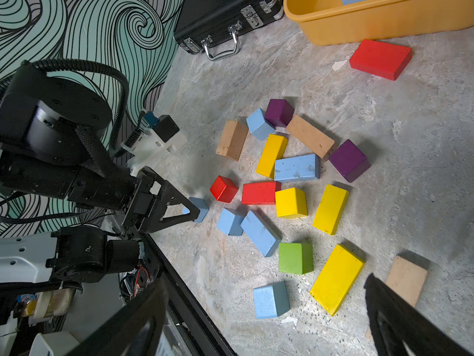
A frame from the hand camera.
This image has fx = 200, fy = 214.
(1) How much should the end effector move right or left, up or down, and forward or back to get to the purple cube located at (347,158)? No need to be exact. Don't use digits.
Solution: right: four inches, up: zero inches, forward: five inches
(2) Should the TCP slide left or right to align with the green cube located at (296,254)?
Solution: right
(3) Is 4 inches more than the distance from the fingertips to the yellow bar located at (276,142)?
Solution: no
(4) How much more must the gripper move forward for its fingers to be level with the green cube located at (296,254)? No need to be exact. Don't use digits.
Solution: four inches
